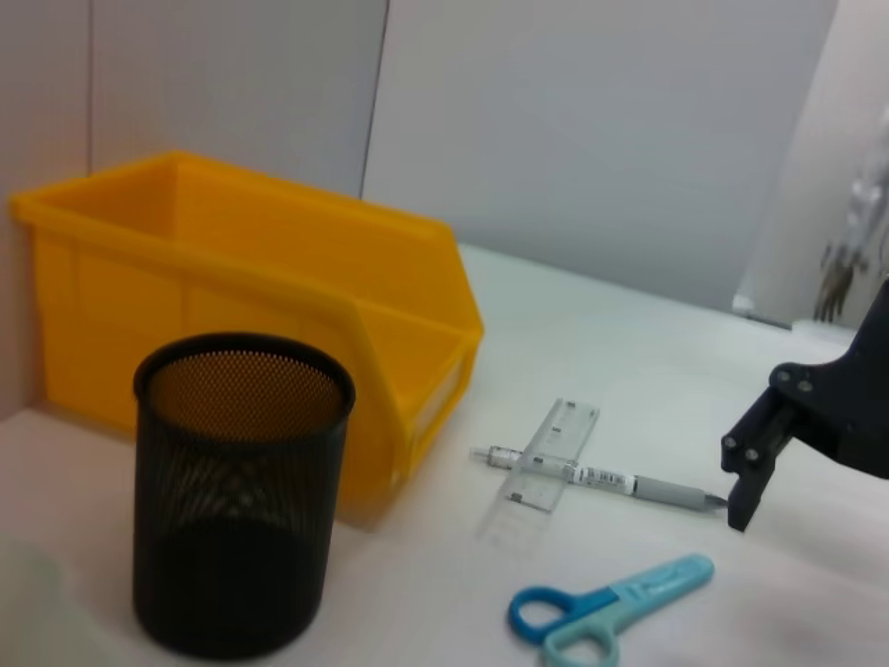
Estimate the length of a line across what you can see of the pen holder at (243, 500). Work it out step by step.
Physical size ~ 7.6 cm
Edges: (135, 496), (337, 497)
Size in pixels = sqrt((337 - 135)**2 + (497 - 496)**2) = 202 px
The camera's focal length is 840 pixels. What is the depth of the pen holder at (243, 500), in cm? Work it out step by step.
Depth = focal length * physical size / size in pixels = 840 * 7.6 / 202 = 31.6 cm
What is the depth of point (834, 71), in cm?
216.8
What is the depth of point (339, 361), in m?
0.391
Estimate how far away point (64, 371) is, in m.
0.455
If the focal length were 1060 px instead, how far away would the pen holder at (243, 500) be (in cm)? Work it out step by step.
Depth = focal length * physical size / size in pixels = 1060 * 7.6 / 202 = 39.9 cm
